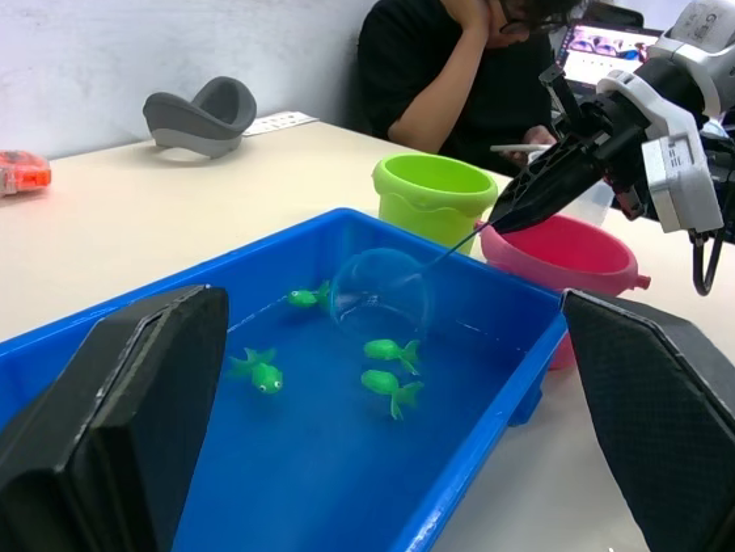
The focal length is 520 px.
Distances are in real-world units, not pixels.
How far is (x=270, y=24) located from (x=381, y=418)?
0.776 m

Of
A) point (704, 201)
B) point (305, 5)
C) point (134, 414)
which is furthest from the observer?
point (305, 5)

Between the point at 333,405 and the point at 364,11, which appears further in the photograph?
the point at 364,11

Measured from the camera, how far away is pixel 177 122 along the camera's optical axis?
698mm

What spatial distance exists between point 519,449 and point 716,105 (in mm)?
240

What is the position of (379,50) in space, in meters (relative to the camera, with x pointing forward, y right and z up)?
(0.996, 0.022, 0.439)

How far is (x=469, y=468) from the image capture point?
0.679 feet

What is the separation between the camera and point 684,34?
0.310 meters

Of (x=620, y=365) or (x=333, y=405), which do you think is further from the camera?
(x=333, y=405)

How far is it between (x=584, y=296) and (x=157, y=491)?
0.076 meters

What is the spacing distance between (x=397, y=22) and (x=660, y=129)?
0.820 m

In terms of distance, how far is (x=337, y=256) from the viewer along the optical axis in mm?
419

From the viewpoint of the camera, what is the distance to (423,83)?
1008mm

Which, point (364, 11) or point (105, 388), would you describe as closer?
point (105, 388)

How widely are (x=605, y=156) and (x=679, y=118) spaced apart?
0.044 m

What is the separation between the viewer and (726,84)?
29.3 cm

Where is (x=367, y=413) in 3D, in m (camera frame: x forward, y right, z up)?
(0.309, -0.001, -0.083)

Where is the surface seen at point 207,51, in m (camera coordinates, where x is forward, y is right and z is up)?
(0.794, -0.248, 0.347)

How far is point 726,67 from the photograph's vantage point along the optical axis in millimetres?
289

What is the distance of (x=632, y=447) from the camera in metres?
0.076

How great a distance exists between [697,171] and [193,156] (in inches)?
25.56

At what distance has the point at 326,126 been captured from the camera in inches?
37.69

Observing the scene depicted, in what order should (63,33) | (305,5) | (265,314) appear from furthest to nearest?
(305,5) > (63,33) > (265,314)
